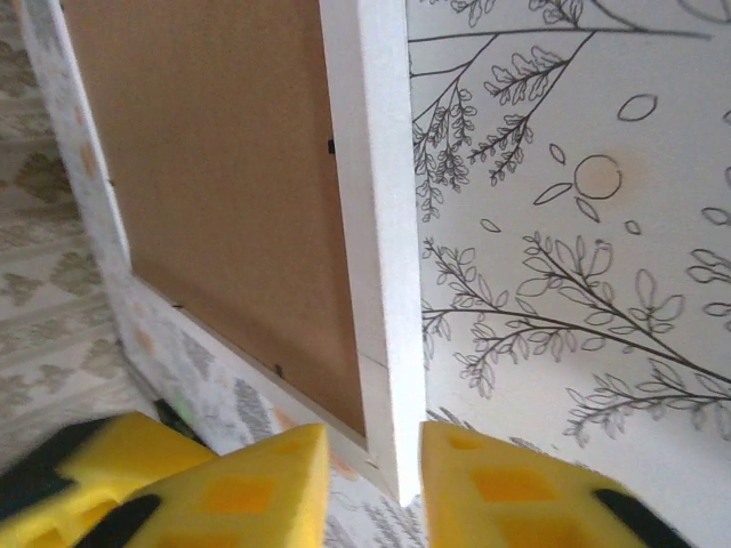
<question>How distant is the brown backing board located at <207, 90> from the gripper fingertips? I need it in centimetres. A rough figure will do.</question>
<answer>17 cm</answer>
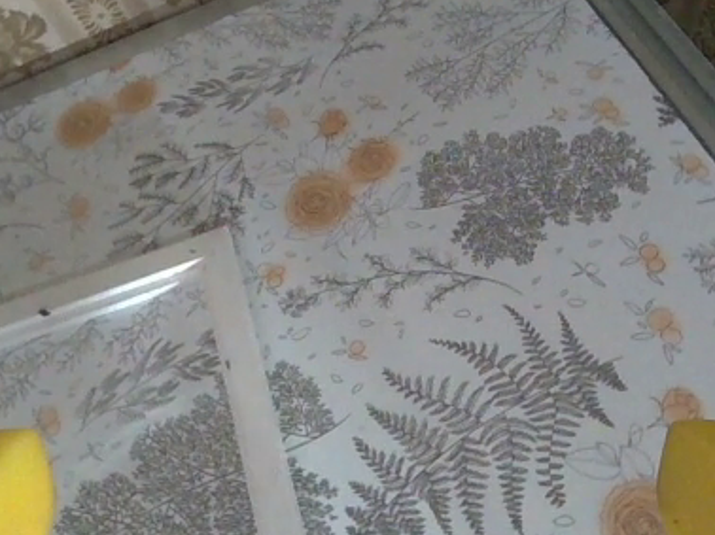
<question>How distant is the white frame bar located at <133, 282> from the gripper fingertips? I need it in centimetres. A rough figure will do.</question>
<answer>36 cm</answer>
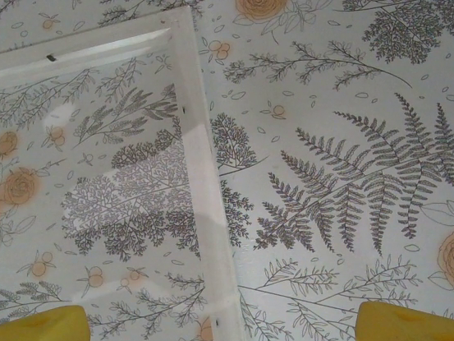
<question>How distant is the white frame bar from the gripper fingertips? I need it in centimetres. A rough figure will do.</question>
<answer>25 cm</answer>
